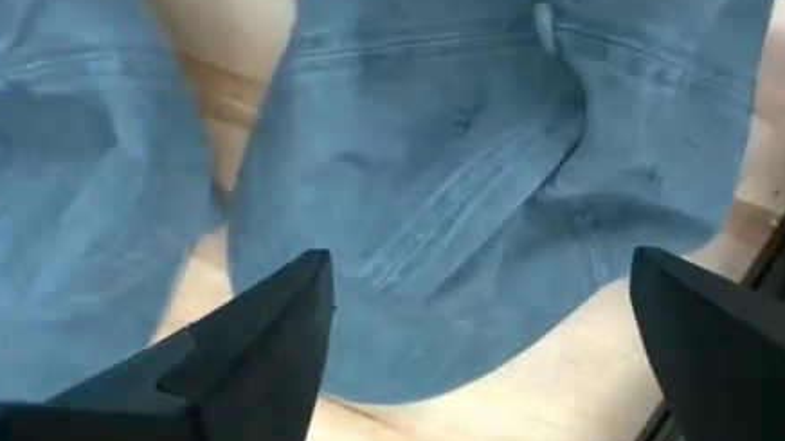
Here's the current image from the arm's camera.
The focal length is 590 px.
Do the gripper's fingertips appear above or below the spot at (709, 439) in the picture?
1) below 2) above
2) above
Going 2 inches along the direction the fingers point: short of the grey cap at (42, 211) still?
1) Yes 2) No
1) Yes
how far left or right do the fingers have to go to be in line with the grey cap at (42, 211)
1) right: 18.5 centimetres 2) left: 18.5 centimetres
2) left: 18.5 centimetres
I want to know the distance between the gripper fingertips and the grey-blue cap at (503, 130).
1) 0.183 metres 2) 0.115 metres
2) 0.115 metres
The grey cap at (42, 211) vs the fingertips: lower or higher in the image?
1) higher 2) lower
1) higher
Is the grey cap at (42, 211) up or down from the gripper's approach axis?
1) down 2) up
1) down
